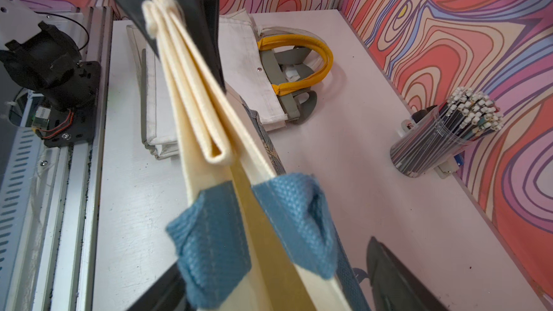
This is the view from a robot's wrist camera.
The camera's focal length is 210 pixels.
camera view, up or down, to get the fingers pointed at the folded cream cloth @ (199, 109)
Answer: In the picture, up.
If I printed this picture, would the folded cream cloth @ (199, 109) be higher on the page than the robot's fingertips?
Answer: Yes.
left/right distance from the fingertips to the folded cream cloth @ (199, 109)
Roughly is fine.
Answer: 3 centimetres left, more or less.
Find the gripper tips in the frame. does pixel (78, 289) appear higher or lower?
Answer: In the frame, pixel (78, 289) appears lower than the gripper tips.
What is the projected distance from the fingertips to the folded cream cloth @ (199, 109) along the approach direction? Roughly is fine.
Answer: I'd say 1 centimetre.
